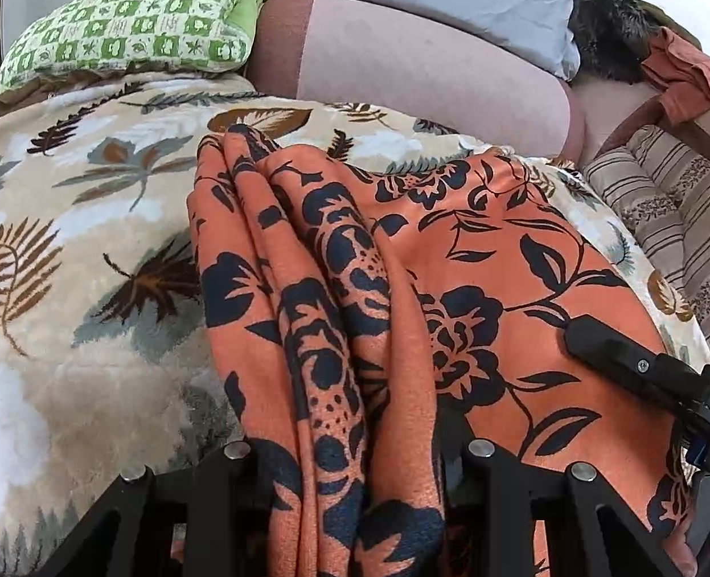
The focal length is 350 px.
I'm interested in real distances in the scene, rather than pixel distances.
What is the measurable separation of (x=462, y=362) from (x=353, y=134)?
42.3 cm

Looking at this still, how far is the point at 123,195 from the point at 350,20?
522 mm

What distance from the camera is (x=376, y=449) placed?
0.083 meters

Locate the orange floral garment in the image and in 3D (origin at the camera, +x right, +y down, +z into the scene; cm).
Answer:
(470, 266), at (6.0, -1.1, 17.5)

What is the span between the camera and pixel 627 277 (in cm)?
44.7

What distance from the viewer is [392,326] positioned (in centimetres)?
10.2

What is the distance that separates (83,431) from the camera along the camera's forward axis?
143mm

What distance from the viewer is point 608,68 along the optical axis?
0.637 meters

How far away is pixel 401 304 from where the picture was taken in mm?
106

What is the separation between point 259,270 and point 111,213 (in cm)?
25.0

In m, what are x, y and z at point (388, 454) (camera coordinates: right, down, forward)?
(0.008, 0.041, 0.080)

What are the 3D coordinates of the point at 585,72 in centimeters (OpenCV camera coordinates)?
(66.8, -63.1, 70.6)

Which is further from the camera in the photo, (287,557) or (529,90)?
(529,90)

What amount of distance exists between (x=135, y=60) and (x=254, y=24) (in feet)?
0.775

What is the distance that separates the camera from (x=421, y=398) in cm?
8.7

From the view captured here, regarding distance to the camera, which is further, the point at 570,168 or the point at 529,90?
the point at 570,168

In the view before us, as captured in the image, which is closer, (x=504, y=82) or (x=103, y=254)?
(x=103, y=254)

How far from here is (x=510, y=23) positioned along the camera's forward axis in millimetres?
582

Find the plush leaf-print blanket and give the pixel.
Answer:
[42,301]
